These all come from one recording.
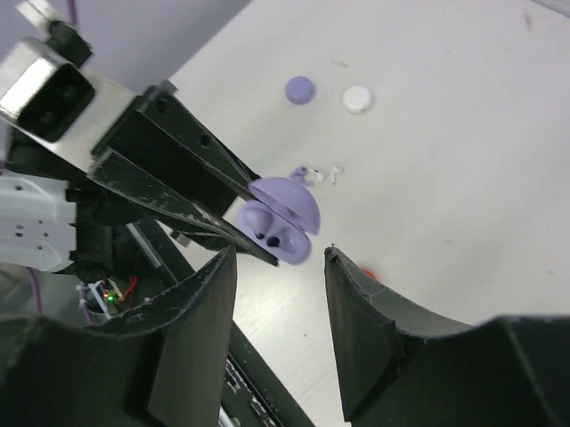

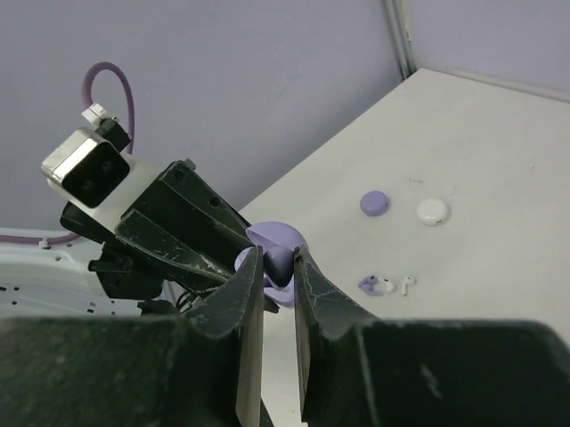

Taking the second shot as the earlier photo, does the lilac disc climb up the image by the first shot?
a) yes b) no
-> a
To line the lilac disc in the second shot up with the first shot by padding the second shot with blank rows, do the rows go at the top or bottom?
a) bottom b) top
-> a
